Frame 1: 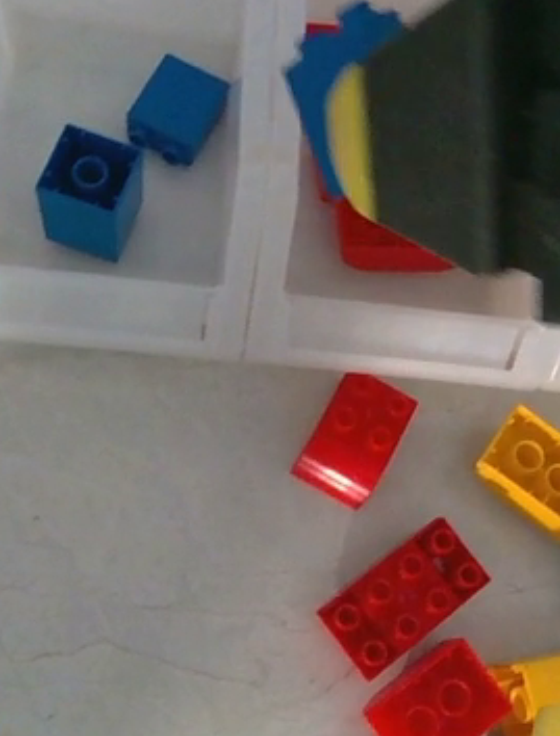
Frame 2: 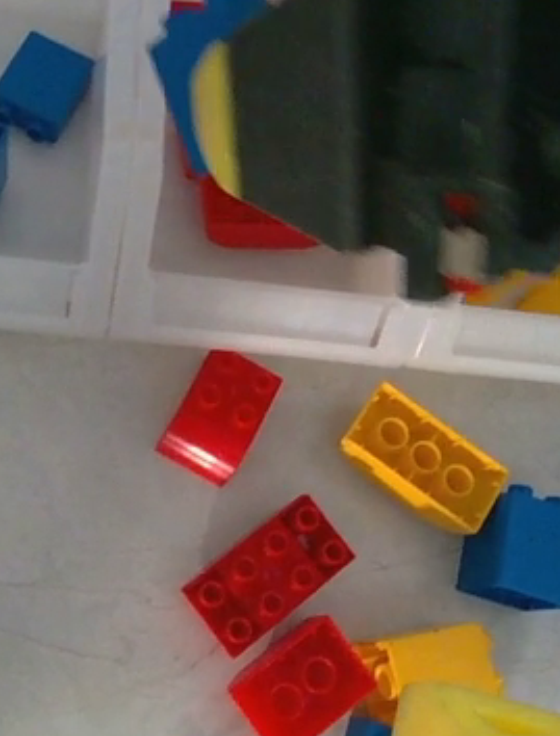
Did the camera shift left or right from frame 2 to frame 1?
left
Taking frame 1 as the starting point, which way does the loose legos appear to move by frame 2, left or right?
left
